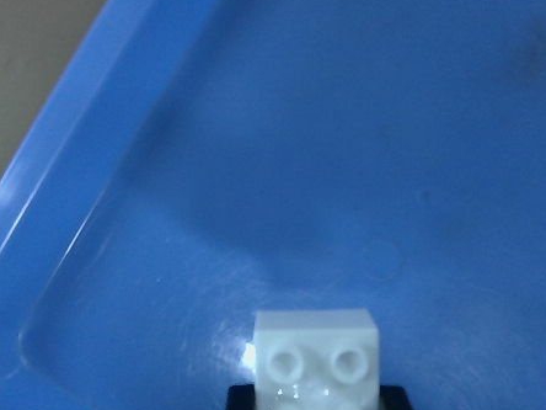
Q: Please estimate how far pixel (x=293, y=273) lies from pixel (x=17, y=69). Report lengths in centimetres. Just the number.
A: 13.7
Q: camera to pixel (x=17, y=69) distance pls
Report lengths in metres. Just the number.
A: 0.229
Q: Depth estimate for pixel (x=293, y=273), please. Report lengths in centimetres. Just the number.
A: 22.6
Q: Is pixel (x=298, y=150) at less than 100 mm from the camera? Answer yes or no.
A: no
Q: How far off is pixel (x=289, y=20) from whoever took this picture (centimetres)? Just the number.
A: 21.9
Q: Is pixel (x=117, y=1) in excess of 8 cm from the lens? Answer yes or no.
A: yes
